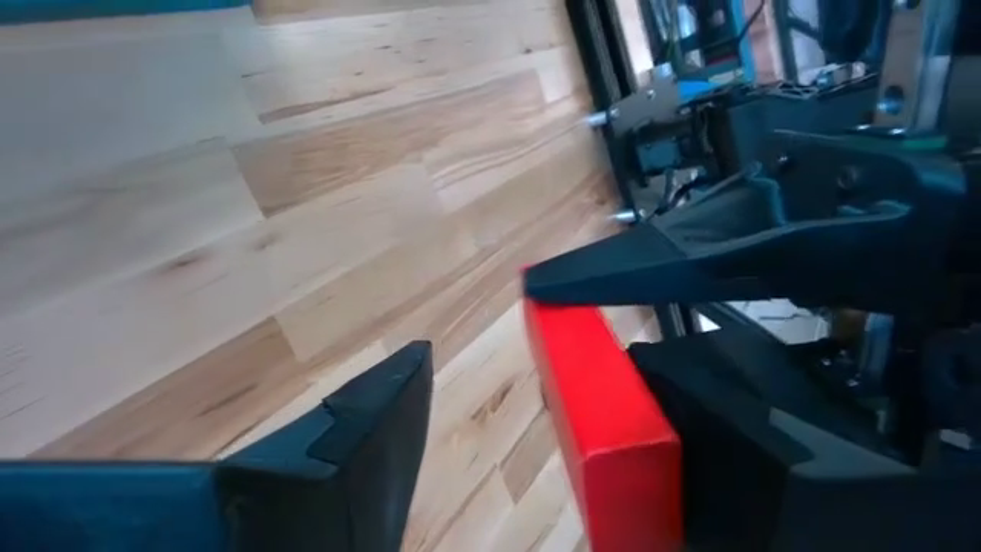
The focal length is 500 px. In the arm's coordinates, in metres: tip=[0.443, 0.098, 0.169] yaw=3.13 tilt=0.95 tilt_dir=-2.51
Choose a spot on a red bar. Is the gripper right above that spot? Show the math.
Red bar: pixel (618, 437)
Spot straight below the gripper: (539, 367)
Offset right in the picture ≈ -0.019 m, ignoring height (the point only appears right of the landing spot because of the viewpoint)
Offset up in the picture ≈ -0.010 m
Picture right, in the arm's axes = (cos(yaw), sin(yaw)) = (cos(3.13), sin(3.13)) = (-1.000, 0.012)
Picture up, in the arm's axes = (-sin(yaw), cos(yaw)) = (-0.012, -1.000)
Move = offset right × picture right + offset up × picture up = -0.019 × (-1.000, 0.012) + (-0.010) × (-0.012, -1.000) = (0.019, 0.010) m
Target = tip + move = (0.443, 0.098) + (0.019, 0.010) = (0.462, 0.108) m
Distance to move = √(0.019² + 0.010²) = 0.021 m
Lined up (within 0.02 m)? 0.021 ≥ 0.02, so no
